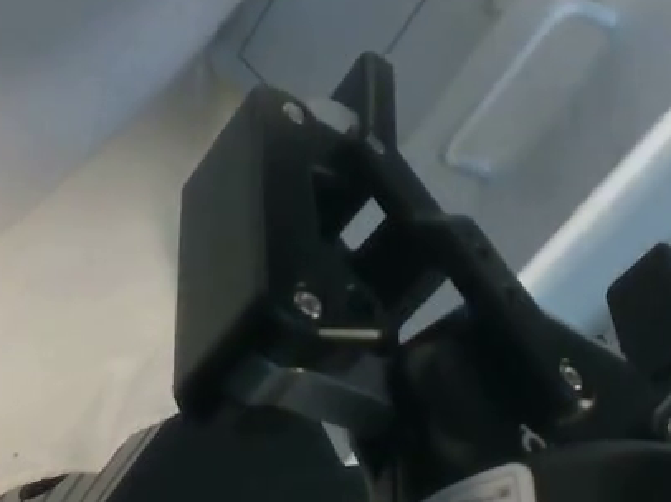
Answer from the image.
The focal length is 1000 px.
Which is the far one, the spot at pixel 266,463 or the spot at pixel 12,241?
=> The spot at pixel 266,463.
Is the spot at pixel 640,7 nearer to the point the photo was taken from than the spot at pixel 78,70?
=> Yes.
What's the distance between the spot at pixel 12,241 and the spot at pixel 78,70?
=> About 14 centimeters.
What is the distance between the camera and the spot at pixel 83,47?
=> About 53 centimeters.
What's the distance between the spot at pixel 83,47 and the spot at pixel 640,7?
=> About 32 centimeters.
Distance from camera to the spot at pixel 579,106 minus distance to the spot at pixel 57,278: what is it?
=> About -39 centimeters.
